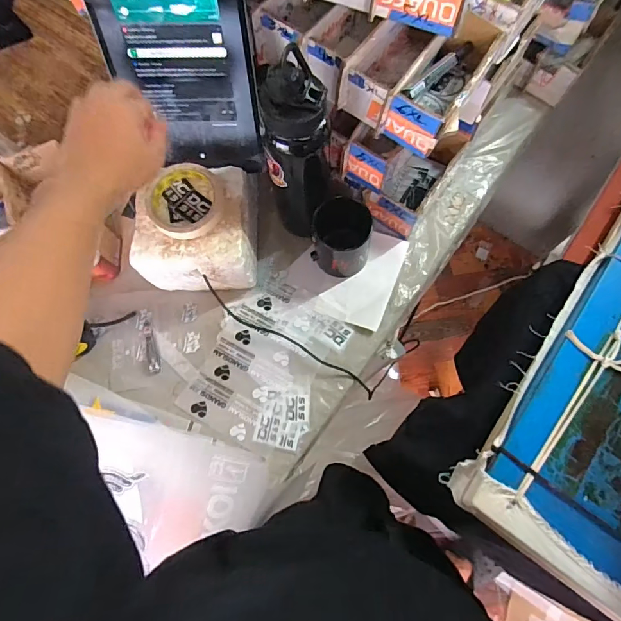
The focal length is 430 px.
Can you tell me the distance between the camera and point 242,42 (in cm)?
46.5

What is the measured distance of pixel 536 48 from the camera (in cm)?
65.1

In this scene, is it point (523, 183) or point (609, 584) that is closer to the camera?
point (609, 584)

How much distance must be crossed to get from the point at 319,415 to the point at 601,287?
0.370 meters

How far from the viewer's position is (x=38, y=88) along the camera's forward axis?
0.789 metres

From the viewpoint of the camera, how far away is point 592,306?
0.424 m

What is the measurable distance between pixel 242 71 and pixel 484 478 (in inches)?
19.61

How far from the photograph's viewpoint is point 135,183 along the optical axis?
436 mm

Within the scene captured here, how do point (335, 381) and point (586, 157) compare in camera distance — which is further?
point (586, 157)

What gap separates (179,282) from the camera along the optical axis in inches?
23.52

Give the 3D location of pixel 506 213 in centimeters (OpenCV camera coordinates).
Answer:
(64.9, -31.9, 135.9)

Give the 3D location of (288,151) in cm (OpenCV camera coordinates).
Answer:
(-2.4, -17.9, 47.6)

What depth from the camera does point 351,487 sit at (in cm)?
58.6

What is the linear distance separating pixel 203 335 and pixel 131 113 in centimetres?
30.3

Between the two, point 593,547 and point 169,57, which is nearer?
point 593,547

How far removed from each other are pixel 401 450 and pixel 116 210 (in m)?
0.563

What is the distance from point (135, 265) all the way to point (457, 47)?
1.586ft

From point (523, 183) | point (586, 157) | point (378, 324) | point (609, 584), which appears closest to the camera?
point (609, 584)

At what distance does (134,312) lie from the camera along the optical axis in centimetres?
63.5

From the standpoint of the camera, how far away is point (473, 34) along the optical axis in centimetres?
49.2

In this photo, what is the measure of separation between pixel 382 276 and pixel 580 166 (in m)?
0.805

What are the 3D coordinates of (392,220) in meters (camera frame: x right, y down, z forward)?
(0.124, -0.136, 0.629)

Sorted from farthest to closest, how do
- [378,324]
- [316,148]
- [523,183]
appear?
[523,183], [378,324], [316,148]
